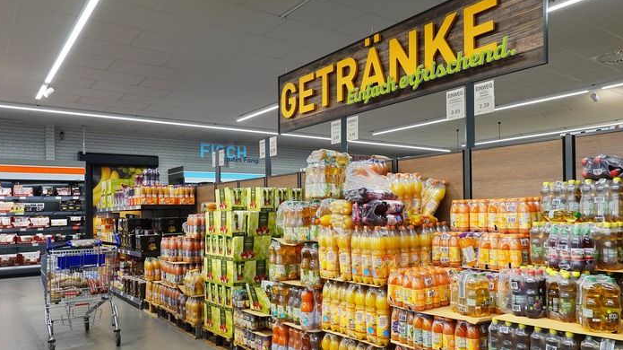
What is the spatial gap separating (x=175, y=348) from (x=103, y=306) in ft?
10.2

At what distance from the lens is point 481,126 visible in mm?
14637

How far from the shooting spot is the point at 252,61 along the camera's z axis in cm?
818

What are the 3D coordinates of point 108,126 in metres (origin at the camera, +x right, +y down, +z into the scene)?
(-6.07, -1.43, 13.76)

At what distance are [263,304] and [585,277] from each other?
3131 mm

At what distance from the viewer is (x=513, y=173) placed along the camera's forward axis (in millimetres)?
3221

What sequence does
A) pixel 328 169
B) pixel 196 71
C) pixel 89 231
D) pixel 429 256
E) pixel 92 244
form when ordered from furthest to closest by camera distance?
1. pixel 89 231
2. pixel 196 71
3. pixel 92 244
4. pixel 328 169
5. pixel 429 256

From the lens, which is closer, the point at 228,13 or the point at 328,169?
the point at 328,169

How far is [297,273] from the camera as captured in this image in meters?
4.39

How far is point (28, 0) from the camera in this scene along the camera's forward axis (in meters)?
5.65

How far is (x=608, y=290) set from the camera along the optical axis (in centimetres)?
217

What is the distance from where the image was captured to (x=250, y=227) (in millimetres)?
5080

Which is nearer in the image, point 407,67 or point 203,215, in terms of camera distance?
point 407,67

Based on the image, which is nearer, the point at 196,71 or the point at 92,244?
the point at 92,244

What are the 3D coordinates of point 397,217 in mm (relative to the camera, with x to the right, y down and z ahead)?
(622, 308, 3318)

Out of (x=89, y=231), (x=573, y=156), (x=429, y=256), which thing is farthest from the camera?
(x=89, y=231)

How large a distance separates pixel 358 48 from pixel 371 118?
8.80m

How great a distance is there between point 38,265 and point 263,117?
6884 mm

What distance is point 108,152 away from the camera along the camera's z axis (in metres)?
14.5

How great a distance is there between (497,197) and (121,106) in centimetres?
1000

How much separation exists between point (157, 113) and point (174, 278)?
6713 millimetres

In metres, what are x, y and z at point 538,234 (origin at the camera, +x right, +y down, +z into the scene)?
(1.33, 0.35, 2.68)

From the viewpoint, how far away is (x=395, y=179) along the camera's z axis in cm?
368
